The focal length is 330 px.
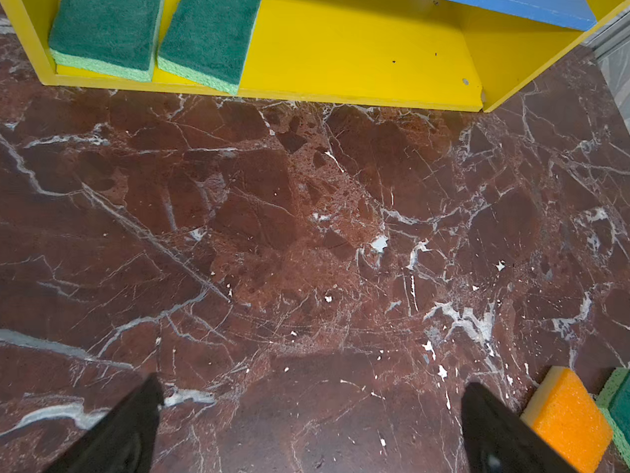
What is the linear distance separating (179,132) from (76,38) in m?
0.097

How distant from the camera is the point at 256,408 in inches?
10.15

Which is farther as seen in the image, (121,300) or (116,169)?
(116,169)

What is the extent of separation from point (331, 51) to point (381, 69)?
2.58 inches

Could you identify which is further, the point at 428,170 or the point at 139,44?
the point at 428,170

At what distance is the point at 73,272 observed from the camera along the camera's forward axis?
0.779 ft

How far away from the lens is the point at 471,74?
455 millimetres

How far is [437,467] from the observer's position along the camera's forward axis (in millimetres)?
298

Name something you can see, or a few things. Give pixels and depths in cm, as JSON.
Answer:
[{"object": "red-brown marble floor", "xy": [299, 225], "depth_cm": 31.2}]

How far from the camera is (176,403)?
24.0 cm

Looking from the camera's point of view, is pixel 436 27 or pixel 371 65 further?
pixel 436 27

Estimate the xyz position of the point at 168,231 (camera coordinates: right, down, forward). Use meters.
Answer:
(-0.118, -0.005, 0.268)

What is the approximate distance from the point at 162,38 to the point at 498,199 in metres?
0.405

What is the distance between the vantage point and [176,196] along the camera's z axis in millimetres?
277

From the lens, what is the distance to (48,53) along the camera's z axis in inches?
9.45

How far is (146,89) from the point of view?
288 mm

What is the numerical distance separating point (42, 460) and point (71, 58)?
0.855 ft

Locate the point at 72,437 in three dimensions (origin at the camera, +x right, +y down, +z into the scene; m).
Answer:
(-0.151, 0.116, 0.215)
